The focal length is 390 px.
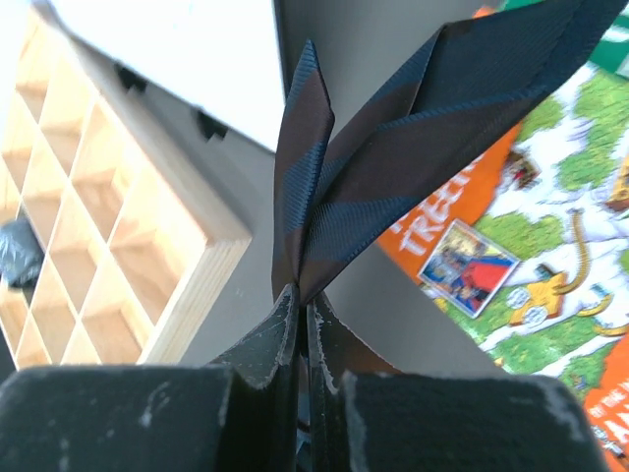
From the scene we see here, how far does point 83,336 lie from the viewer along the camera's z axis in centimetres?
43.8

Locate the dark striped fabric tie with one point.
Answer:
(392,167)

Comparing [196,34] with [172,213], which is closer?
[196,34]

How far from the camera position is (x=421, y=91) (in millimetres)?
117

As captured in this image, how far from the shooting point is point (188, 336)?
0.378 metres

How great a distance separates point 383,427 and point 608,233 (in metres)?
0.181

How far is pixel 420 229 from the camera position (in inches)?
8.53

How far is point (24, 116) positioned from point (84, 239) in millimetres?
201

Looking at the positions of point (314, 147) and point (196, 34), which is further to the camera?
point (196, 34)

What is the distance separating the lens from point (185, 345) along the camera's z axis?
385mm

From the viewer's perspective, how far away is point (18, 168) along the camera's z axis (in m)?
0.544

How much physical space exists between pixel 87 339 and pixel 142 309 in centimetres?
12.8

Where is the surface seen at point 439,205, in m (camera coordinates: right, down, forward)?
(0.068, -0.019, 0.210)

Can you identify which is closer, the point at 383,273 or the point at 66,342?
the point at 383,273

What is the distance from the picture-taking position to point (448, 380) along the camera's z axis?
0.033 m

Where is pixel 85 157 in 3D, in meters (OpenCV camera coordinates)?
(-0.251, -0.089, 0.418)

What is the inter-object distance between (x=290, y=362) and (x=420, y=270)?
0.153 m

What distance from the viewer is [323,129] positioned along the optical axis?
0.377ft
